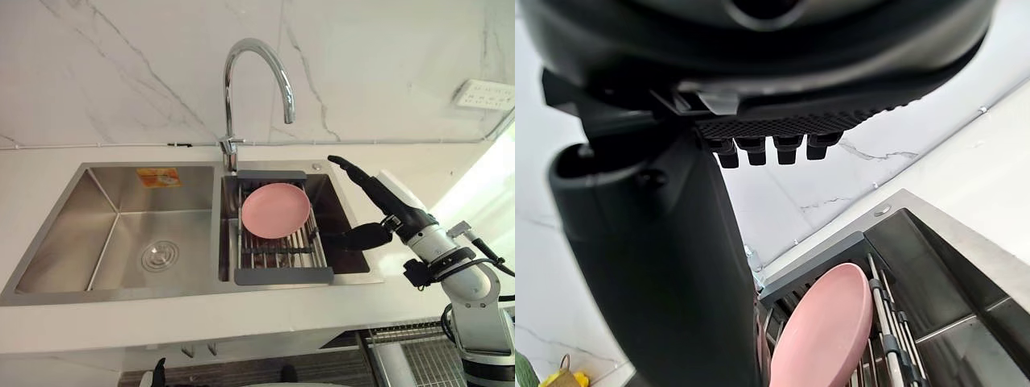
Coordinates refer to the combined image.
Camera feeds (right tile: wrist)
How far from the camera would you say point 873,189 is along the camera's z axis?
49.9 centimetres

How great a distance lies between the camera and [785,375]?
297 millimetres

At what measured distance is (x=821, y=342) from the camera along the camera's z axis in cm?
28.9

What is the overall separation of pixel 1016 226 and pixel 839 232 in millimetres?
252

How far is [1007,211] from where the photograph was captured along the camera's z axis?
0.735 feet

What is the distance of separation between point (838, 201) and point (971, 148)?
0.785 feet

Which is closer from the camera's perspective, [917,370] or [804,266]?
[917,370]

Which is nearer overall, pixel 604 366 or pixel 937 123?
pixel 937 123

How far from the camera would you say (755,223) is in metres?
0.571

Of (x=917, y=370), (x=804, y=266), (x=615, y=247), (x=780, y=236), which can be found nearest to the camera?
(x=615, y=247)

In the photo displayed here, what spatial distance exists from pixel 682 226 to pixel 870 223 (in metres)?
0.368

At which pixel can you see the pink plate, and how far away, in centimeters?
(825, 330), 30.0 centimeters

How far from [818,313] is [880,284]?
4.27 inches

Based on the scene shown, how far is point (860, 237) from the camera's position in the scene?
0.356 meters

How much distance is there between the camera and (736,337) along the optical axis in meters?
0.065

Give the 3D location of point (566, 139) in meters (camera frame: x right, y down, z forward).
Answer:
(-0.459, -0.126, 0.528)

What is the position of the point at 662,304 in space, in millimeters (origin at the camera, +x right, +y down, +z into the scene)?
(-25, 23, 53)

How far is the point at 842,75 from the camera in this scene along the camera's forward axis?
0.048m
